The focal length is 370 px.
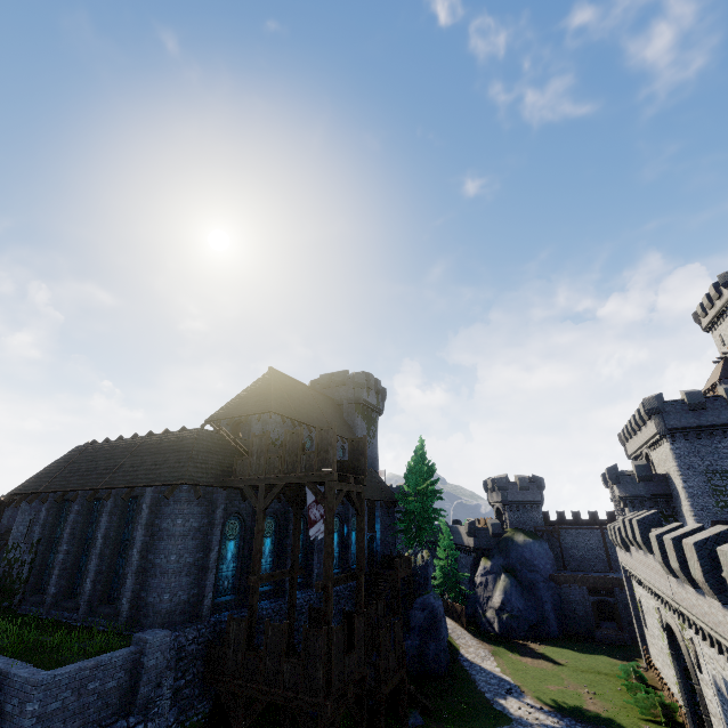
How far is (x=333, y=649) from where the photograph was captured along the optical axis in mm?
14023

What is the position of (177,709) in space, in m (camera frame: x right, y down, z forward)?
(-7.27, 13.48, 14.18)

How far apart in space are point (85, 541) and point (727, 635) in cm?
2819

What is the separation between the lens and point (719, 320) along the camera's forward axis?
4744cm

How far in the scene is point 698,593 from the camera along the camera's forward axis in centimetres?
1464

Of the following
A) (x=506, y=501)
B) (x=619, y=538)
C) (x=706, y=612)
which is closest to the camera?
(x=706, y=612)

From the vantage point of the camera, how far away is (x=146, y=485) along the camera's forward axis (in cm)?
1785

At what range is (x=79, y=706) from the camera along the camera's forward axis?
38.6ft

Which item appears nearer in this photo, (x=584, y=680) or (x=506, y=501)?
(x=584, y=680)

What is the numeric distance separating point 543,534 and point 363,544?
40.7 m

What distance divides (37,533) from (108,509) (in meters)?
6.26

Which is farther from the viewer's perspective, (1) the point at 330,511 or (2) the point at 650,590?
(2) the point at 650,590

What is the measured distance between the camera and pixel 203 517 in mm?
18100

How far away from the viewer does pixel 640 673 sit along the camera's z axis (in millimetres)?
29220

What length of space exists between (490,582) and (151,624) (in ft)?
136

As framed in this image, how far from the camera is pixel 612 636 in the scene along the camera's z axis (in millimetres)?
37868

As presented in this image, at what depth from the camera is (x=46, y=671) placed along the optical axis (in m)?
11.6

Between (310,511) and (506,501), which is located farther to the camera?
(506,501)

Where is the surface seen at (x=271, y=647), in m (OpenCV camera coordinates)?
(-3.79, 11.59, 14.84)

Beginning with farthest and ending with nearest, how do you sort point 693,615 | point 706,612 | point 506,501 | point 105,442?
point 506,501 > point 105,442 > point 693,615 > point 706,612

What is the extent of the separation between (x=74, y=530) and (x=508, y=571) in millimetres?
44913

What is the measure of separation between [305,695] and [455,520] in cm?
5654

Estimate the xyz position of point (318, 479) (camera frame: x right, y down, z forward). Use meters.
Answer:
(-2.05, 5.29, 16.50)
